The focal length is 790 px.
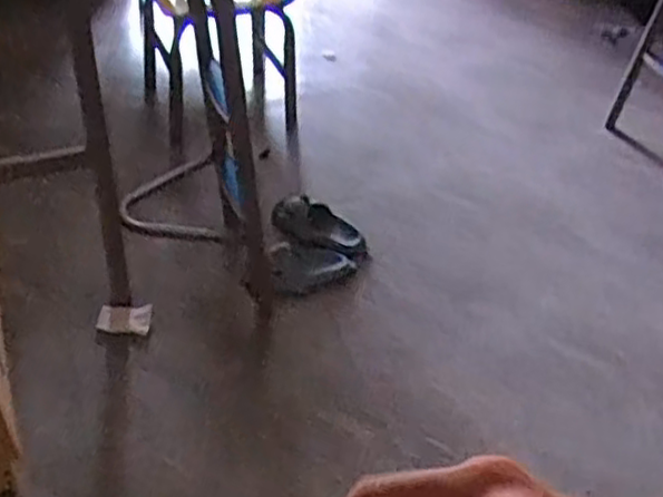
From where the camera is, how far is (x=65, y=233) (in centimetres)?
175.4

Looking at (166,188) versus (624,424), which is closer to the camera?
(624,424)

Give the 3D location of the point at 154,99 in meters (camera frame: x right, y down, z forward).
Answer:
(-0.528, -0.443, 2.340)

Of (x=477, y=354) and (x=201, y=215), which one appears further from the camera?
(x=201, y=215)

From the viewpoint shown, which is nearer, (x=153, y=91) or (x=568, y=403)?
(x=568, y=403)

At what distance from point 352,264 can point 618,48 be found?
3.565 ft

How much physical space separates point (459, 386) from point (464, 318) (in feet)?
0.69

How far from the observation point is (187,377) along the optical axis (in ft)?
5.63

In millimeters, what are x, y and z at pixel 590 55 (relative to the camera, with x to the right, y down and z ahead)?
(778, -582, 2396)

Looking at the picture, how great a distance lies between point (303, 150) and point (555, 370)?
986 mm

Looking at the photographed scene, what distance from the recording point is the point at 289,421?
60.39 inches

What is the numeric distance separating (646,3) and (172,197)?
4.562 ft

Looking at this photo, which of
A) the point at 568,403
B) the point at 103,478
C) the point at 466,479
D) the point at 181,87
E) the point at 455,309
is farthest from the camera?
the point at 181,87

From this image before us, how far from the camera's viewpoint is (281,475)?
147.2 cm

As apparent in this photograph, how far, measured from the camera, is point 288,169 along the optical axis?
2073 millimetres

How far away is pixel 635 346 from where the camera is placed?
5.567ft

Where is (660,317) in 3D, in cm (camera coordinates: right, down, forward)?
(72.7, 15.2, 176.6)

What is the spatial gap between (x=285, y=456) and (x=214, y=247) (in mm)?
481

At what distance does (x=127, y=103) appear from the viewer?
239.4cm

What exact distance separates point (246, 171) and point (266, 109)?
887 millimetres

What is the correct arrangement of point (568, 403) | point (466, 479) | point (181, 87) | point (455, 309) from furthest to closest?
point (181, 87) > point (455, 309) > point (568, 403) > point (466, 479)

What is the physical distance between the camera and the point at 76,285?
173.1 centimetres

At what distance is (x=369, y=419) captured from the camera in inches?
61.71
